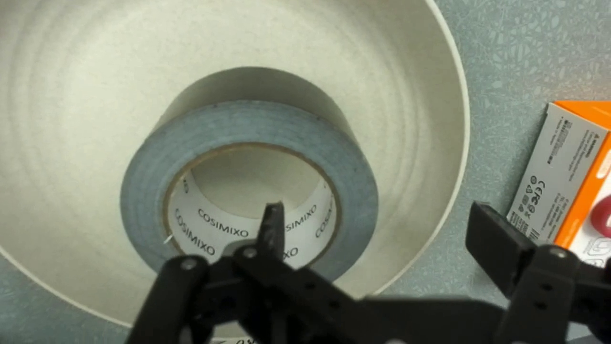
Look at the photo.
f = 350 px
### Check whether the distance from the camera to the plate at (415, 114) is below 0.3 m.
yes

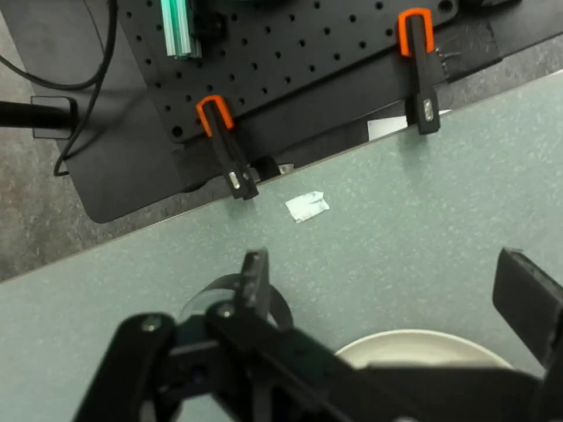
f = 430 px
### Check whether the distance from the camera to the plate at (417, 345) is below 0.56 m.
yes

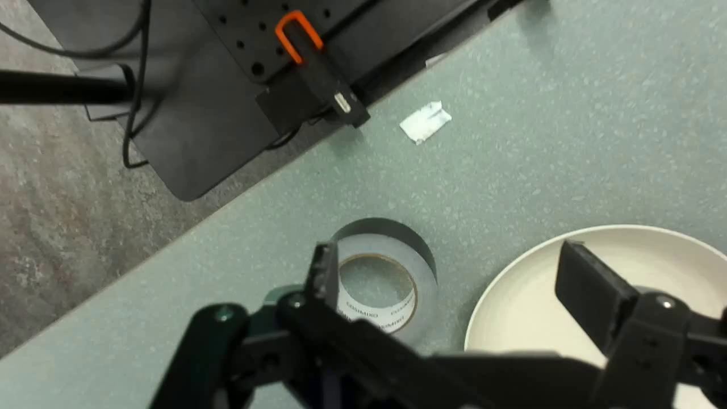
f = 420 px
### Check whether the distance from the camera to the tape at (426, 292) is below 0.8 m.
yes

